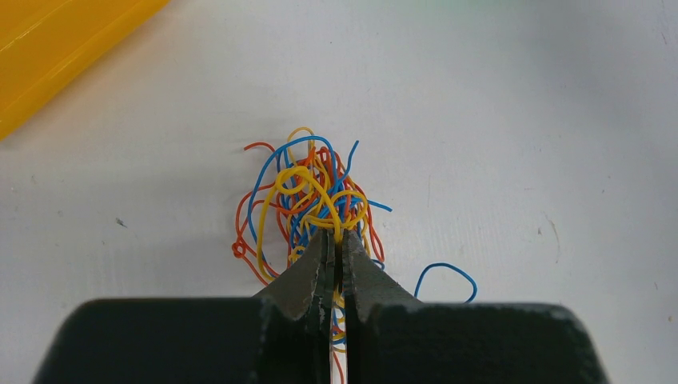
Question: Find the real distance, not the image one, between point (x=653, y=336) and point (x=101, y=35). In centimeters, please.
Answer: About 48.2 cm.

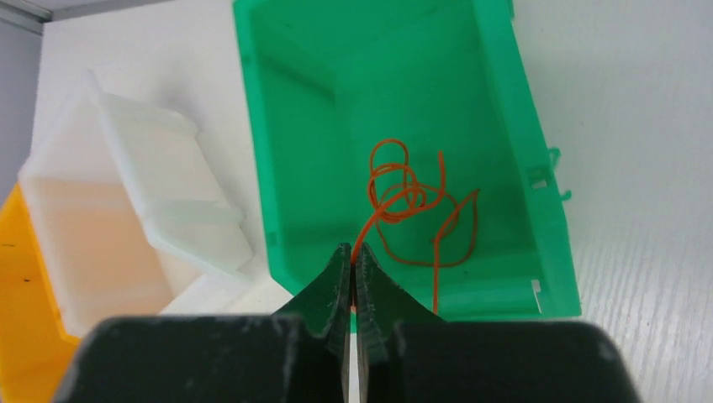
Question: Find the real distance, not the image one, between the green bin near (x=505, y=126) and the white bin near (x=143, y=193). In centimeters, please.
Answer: About 20.2 cm.

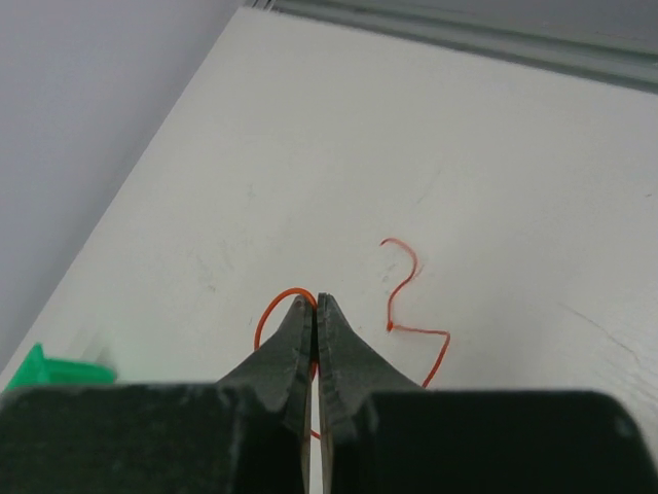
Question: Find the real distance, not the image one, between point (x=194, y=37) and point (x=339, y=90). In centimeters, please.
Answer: About 29.0 cm.

